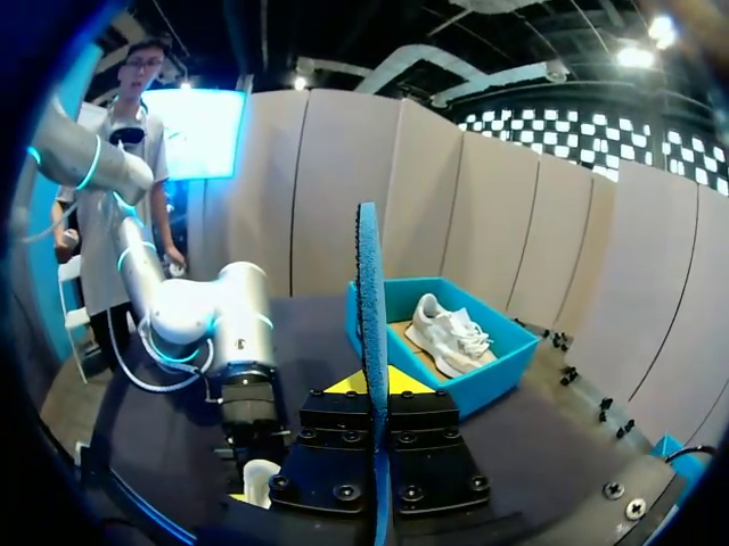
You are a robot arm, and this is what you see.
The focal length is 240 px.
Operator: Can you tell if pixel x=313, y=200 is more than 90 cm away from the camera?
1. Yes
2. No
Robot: 1
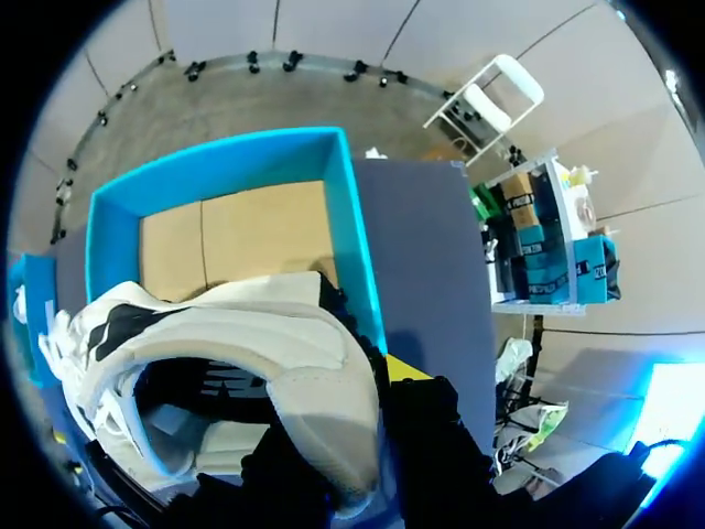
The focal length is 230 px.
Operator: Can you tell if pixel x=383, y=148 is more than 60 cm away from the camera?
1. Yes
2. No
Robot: 1
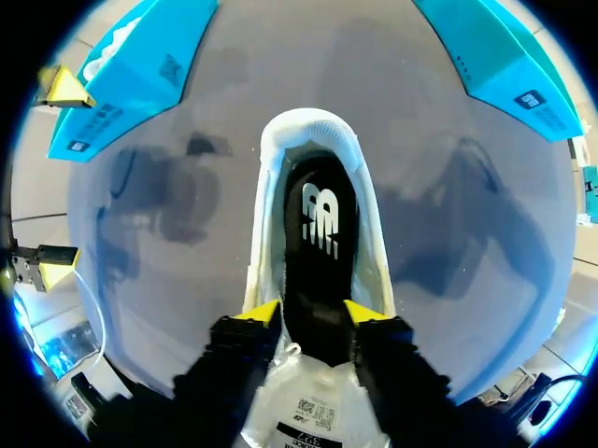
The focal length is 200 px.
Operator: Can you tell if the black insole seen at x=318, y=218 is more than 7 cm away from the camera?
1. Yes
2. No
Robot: 1
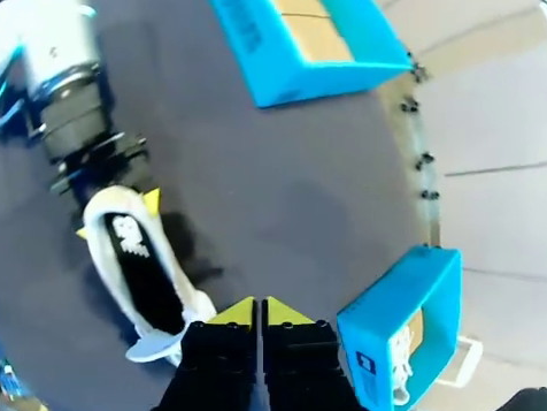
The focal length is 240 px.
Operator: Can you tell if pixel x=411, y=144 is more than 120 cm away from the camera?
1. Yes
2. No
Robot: 1
